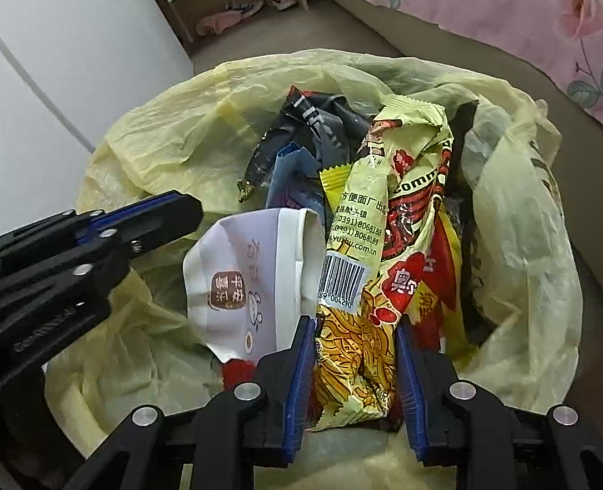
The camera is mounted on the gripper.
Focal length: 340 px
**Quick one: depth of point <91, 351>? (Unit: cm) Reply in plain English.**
I'd estimate 11.9 cm.

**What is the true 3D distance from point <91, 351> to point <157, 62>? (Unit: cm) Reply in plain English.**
My estimate is 106.8 cm.

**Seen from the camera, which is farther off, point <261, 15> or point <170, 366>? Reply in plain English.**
Point <261, 15>, it's more distant.

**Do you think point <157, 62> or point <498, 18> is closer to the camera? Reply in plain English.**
Closer: point <498, 18>

